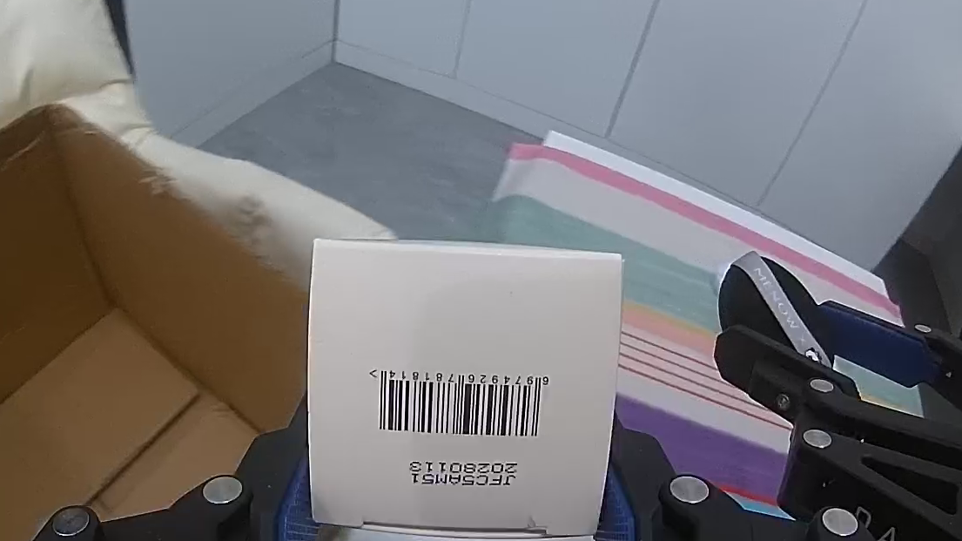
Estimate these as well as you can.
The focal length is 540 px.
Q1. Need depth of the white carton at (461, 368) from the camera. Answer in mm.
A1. around 85 mm

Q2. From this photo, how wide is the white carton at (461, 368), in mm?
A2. around 51 mm

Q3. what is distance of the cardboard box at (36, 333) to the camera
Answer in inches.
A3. around 13.8 in

